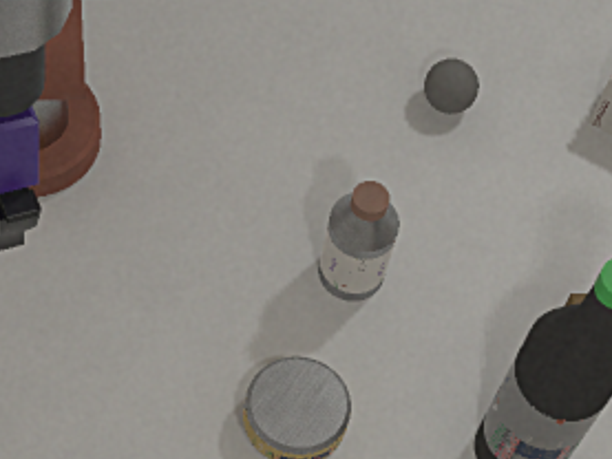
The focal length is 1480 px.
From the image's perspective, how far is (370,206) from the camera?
1.170m

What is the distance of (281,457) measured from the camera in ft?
3.839

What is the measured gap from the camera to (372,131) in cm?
135.8

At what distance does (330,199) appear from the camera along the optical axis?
4.320 feet

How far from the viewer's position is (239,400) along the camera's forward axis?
1.210 metres

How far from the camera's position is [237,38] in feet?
4.576

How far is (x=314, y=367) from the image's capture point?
1.194 m
